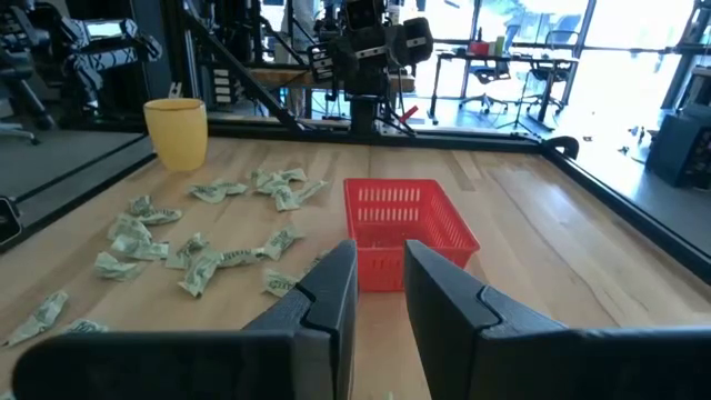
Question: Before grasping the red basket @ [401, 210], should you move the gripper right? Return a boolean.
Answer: true

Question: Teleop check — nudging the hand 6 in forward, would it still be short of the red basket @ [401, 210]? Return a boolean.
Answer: true

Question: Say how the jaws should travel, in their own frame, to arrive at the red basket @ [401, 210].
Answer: right by 1.8 in / down by 4.4 in / forward by 12.3 in

